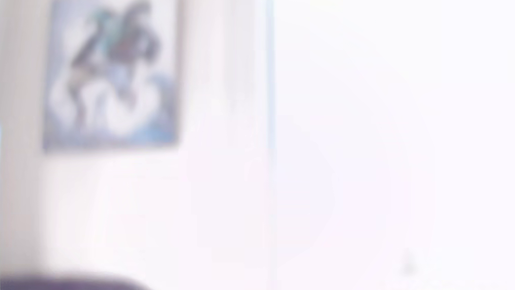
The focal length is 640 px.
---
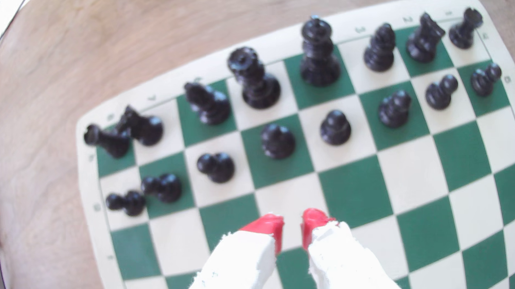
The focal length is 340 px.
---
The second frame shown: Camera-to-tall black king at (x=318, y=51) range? 170mm.
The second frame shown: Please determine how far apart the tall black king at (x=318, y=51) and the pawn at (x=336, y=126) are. 43mm.
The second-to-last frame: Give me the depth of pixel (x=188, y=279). 993mm.
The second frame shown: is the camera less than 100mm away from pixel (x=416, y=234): No.
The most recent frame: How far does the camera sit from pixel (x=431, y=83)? 186mm.
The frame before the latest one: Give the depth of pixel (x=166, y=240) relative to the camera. 1006mm.
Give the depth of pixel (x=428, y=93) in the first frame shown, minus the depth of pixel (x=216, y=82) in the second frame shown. 849mm.
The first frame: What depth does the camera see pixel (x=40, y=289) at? 948mm.
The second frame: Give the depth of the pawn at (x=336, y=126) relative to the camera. 182mm.
